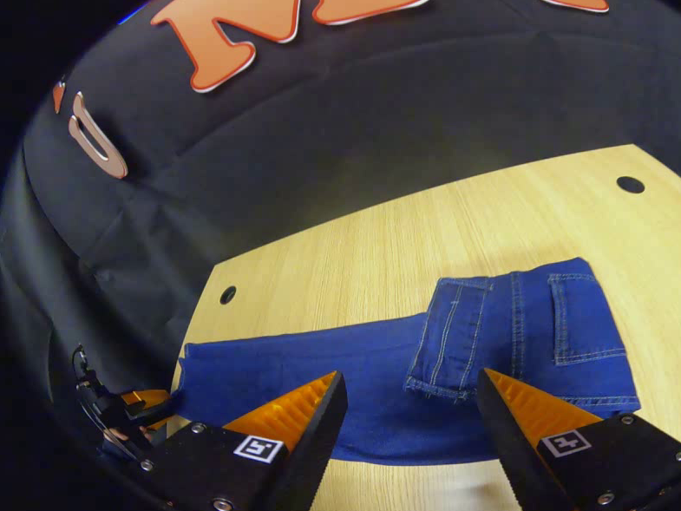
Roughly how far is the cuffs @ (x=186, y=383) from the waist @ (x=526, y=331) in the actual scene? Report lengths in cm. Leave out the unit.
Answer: 59.4
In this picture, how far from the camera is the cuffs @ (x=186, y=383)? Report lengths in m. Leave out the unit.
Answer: 0.449
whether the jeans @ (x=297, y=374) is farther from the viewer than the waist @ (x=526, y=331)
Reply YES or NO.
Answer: YES
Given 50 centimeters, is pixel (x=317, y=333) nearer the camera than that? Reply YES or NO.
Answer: YES
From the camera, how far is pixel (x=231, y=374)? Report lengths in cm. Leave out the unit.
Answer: 41.5
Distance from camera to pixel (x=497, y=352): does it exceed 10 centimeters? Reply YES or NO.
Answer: YES
